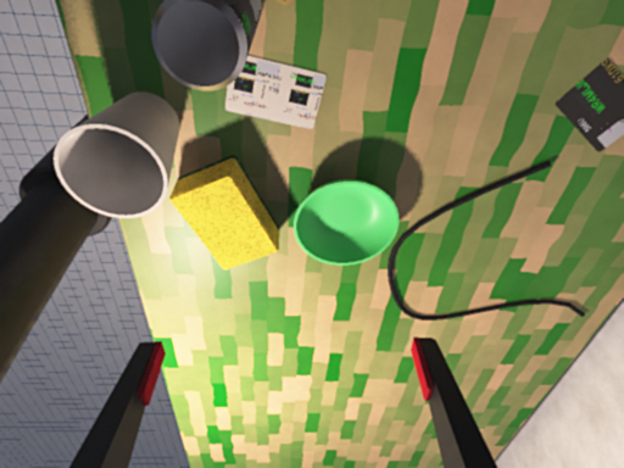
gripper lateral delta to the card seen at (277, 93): 18 mm to the left
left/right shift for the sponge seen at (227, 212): 72 mm to the left
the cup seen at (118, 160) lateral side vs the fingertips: left
